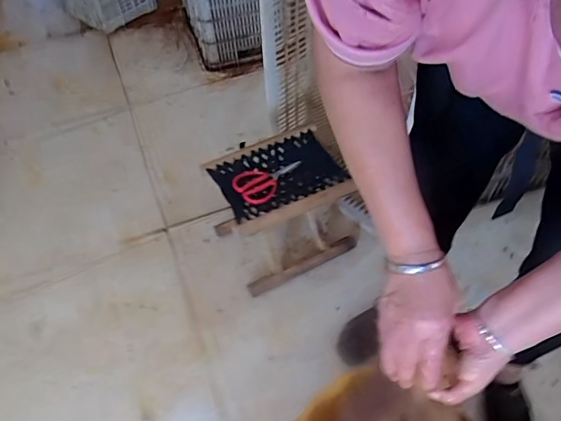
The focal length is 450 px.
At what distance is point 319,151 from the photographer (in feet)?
3.531

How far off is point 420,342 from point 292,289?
0.676 metres

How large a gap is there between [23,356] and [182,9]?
62.17 inches

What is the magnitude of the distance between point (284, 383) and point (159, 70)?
1.340 metres

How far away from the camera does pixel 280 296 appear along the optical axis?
1.110 metres

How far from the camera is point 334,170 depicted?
3.338 ft

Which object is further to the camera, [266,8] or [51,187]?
[51,187]

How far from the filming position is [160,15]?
203.0 cm

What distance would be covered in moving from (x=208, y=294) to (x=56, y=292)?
0.406 metres

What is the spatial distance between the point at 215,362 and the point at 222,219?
0.400 m

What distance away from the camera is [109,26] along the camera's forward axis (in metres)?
1.932

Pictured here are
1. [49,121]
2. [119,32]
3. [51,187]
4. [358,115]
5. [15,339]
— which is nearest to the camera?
[358,115]

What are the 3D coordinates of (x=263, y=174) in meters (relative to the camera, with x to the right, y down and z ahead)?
(-0.039, -0.081, 1.028)

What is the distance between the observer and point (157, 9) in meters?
2.048

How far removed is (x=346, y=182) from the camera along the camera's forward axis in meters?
0.978

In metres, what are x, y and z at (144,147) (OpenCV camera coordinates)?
(-0.437, -0.201, 1.449)

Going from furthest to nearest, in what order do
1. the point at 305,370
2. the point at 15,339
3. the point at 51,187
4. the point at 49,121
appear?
the point at 49,121, the point at 51,187, the point at 15,339, the point at 305,370

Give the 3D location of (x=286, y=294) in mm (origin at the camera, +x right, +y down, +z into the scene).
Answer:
(15, 208, 1112)

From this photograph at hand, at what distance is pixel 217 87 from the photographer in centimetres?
168.2

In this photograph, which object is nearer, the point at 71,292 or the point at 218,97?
the point at 71,292

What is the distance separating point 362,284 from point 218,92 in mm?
934

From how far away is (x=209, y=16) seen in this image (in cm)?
159.6
